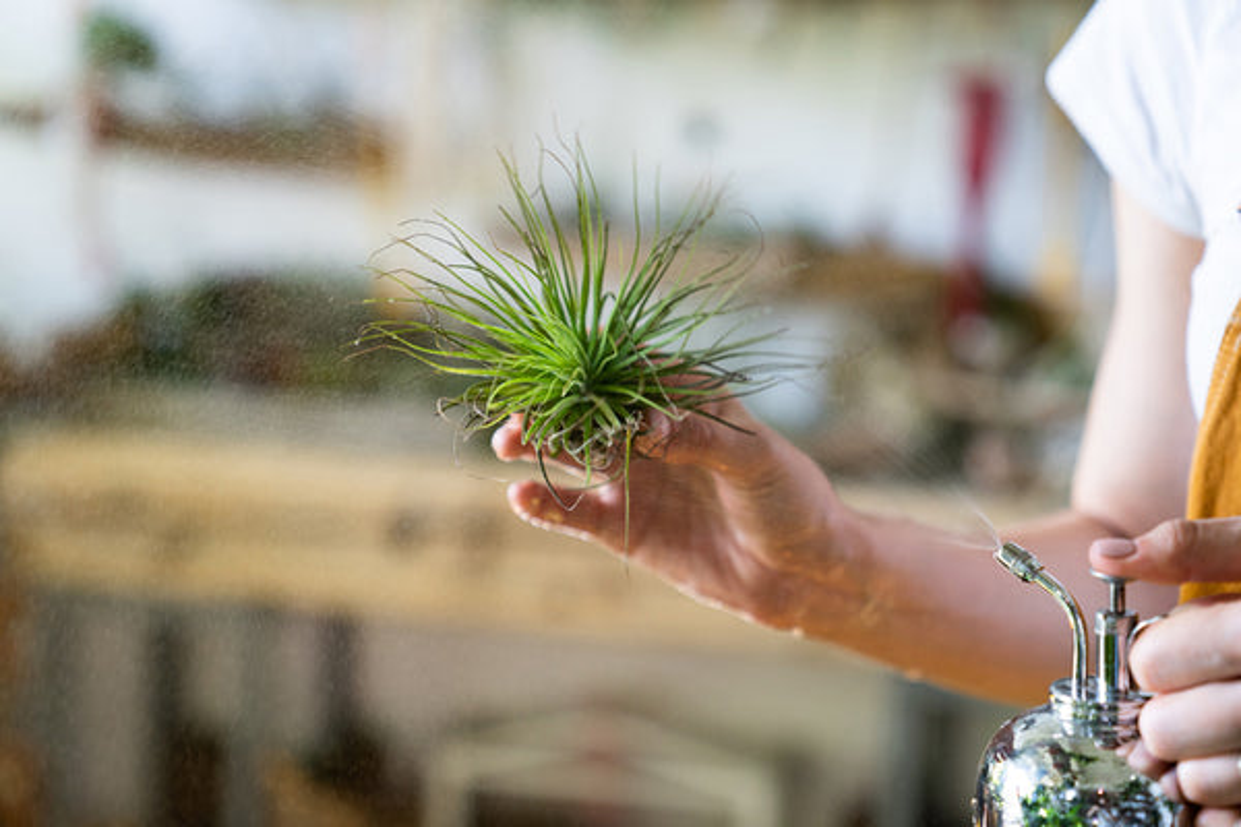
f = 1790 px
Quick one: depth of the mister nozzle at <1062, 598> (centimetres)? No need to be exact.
60

